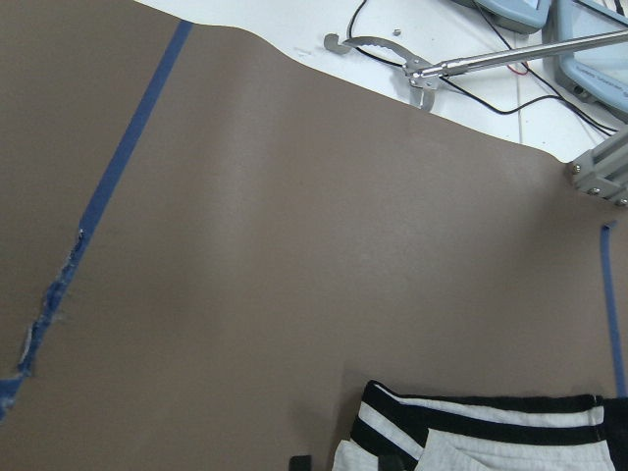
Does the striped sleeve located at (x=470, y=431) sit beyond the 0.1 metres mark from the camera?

yes

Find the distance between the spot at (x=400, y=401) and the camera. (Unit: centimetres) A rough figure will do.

~29 centimetres

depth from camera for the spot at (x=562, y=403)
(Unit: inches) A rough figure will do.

~13 inches

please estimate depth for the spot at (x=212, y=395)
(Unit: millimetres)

~256 millimetres

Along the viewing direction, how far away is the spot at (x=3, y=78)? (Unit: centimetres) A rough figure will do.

~30 centimetres

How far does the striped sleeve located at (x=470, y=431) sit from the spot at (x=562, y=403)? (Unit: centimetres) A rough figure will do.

~8 centimetres

